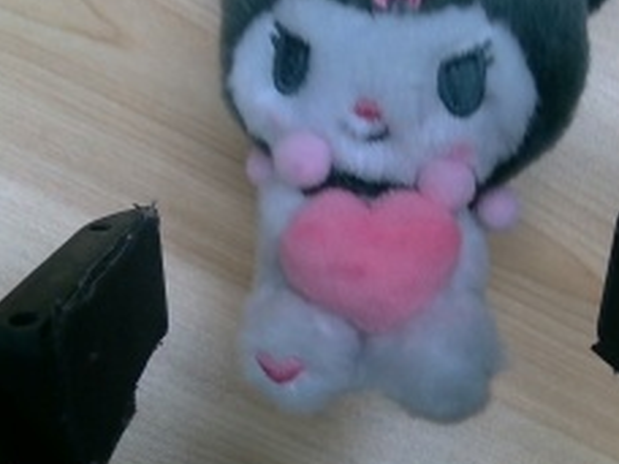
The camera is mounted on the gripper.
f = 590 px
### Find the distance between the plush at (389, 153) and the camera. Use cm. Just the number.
10.4

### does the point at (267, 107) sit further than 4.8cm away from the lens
Yes.

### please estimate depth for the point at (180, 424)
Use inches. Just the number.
6.0

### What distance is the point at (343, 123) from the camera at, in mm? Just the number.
104

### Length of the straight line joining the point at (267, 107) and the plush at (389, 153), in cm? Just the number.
2.4

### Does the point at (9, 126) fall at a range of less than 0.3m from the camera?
Yes.

